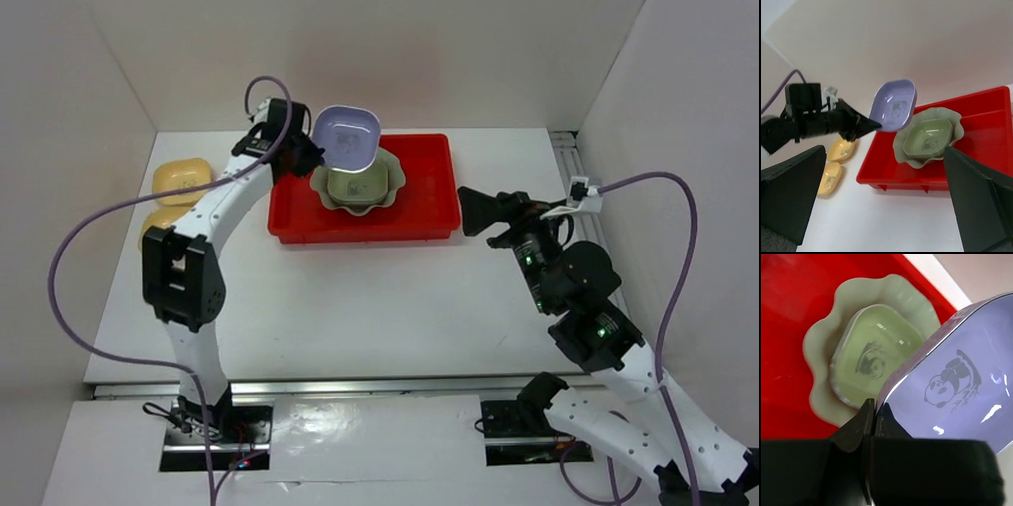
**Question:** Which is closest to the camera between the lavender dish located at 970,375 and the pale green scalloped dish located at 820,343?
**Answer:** lavender dish

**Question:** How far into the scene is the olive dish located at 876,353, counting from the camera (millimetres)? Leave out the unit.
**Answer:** 313

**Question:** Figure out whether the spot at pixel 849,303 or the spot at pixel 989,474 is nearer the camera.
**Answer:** spot at pixel 989,474

